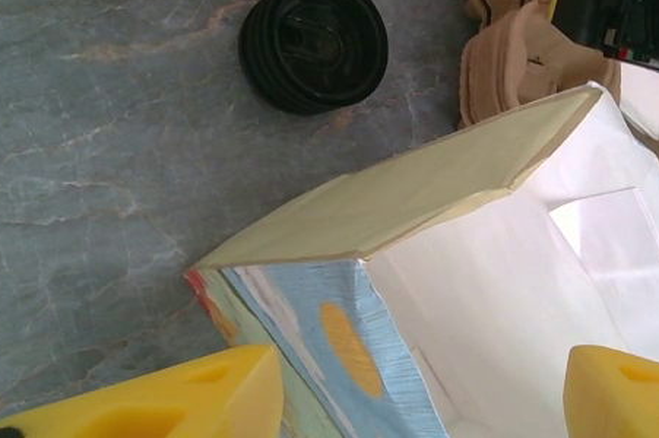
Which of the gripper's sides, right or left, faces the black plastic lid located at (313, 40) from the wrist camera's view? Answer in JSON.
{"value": "left"}
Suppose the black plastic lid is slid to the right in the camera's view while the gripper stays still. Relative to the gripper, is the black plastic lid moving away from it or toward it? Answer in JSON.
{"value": "toward it"}
